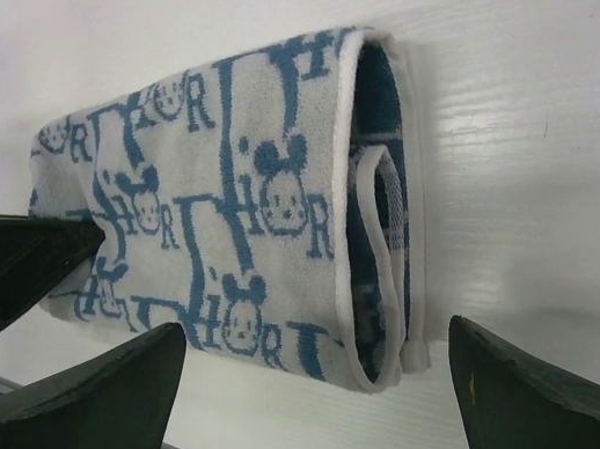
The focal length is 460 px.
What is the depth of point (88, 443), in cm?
9.0
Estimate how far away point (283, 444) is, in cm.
24.9
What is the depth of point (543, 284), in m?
0.161
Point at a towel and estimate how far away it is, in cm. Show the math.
Location: (250, 185)
Opposite edges: (220, 61), (232, 357)
Size in the image = sqrt((232 - 220)**2 + (357 - 61)**2) = 296 px
Physical size ~ 12.6 cm
Distance = focal length * physical size / size in the image = 460 * 12.6 / 296 = 19.6 cm
